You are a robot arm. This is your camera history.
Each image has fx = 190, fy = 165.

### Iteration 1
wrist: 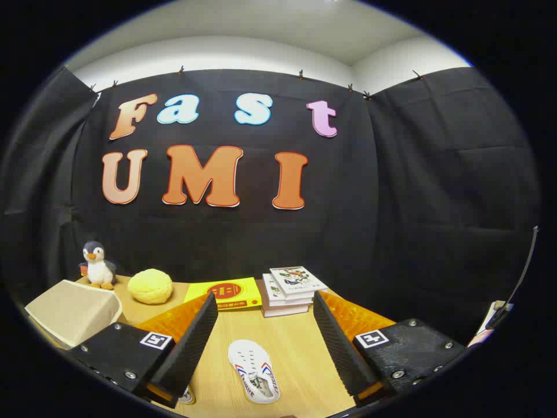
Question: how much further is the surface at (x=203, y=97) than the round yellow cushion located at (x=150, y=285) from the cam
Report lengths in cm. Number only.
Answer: 31.9

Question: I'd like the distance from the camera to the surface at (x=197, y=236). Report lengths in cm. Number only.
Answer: 79.1


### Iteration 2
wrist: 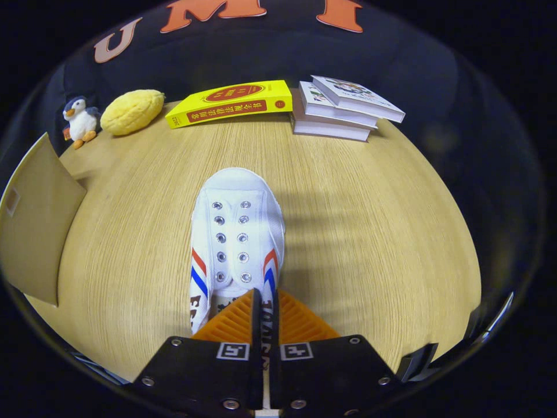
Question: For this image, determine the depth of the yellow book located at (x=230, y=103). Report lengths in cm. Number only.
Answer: 30.2

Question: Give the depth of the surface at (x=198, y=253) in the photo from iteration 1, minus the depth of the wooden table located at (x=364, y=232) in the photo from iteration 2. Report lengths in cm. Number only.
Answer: 58.8

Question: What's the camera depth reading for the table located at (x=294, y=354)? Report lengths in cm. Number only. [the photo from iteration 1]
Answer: 32.2

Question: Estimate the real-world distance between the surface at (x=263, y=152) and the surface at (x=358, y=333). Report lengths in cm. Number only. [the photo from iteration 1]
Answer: 86.3

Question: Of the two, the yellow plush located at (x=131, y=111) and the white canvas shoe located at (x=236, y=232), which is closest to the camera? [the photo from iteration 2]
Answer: white canvas shoe

